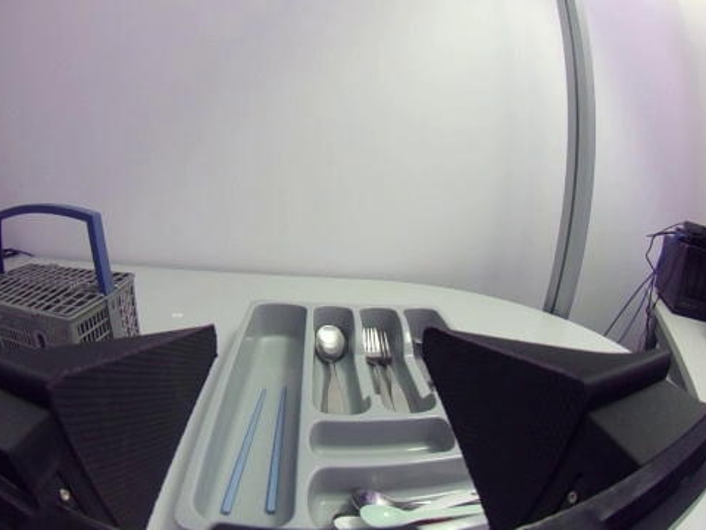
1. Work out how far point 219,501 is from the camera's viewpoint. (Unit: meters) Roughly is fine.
roughly 0.20 m
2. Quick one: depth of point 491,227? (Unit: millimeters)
roughly 845 mm
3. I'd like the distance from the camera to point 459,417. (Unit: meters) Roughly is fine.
roughly 0.08 m
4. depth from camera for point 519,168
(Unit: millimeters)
roughly 806 mm
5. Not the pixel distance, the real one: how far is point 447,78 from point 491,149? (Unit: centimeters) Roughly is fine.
roughly 21 cm
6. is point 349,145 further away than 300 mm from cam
yep
